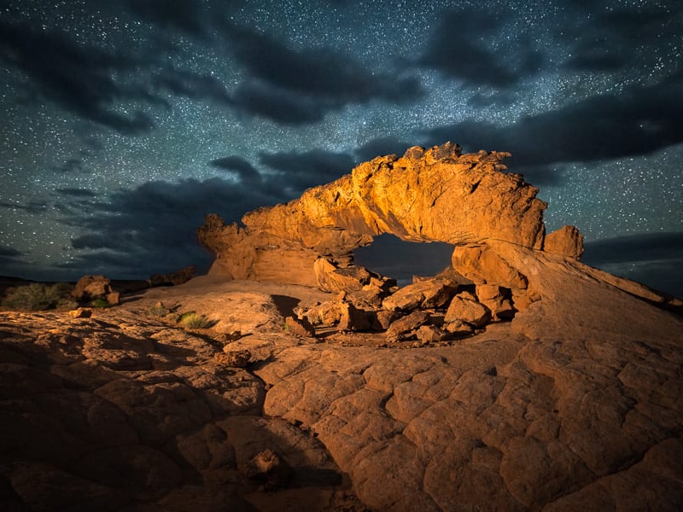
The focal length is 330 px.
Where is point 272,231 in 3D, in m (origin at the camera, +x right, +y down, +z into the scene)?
(-4.23, -1.49, 19.98)

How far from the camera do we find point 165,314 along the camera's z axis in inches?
541

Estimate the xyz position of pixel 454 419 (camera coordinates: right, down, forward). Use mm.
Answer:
(1610, 2333, 4700)

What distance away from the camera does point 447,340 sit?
8734mm

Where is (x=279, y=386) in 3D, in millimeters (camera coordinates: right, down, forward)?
(-1165, 2459, 6108)

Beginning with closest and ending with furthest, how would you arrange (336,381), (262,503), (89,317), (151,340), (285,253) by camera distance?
(262,503), (336,381), (151,340), (89,317), (285,253)

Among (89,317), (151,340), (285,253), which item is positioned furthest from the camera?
(285,253)

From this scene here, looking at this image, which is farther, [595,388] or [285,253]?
[285,253]

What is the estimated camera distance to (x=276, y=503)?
142 inches

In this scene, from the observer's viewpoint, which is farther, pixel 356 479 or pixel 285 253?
pixel 285 253

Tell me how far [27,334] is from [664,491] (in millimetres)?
8964

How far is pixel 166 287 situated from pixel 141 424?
20710 mm

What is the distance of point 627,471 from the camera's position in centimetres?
370

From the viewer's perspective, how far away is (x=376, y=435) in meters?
4.62

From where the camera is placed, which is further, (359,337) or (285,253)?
(285,253)

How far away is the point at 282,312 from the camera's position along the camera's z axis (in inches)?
589

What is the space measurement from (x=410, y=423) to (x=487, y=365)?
2.10 metres

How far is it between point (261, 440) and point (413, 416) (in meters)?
2.24

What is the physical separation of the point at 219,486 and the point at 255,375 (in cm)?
306

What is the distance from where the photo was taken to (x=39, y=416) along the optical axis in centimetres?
363

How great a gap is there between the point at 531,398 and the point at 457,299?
6.00 metres

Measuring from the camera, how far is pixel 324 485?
13.1 ft

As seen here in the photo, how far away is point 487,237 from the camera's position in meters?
11.0
